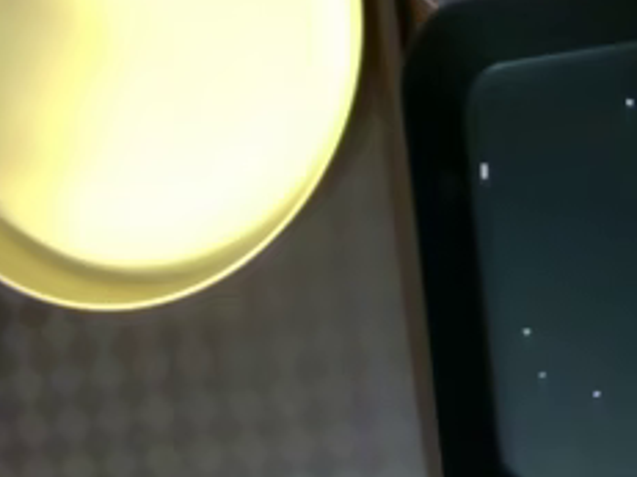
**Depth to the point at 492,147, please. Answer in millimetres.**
302 mm.

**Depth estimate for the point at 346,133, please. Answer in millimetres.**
323 mm, roughly.

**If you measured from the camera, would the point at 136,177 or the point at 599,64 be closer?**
It looks like the point at 599,64 is nearer.

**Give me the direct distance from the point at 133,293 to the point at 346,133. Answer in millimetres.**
Roughly 95 mm in a straight line.

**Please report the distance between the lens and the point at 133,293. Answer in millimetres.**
It's 341 mm away.

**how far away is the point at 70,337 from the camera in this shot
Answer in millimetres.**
Somewhere near 362 mm.

